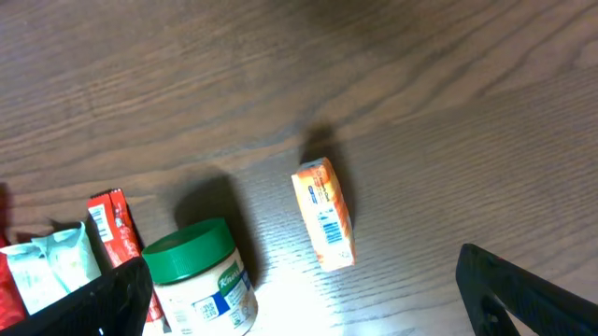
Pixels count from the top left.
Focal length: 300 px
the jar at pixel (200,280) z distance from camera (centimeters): 20.9
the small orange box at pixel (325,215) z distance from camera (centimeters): 20.8
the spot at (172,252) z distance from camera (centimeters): 20.6
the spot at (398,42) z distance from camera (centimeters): 24.2
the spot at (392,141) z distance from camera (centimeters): 25.2
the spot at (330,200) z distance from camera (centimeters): 20.6
